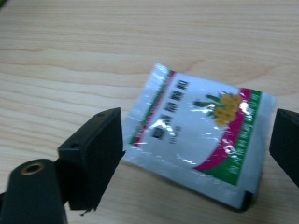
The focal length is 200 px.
1. Quick check: width of the white sachet at pixel x=198, y=135? Tell me briefly.
About 3.4 inches across.
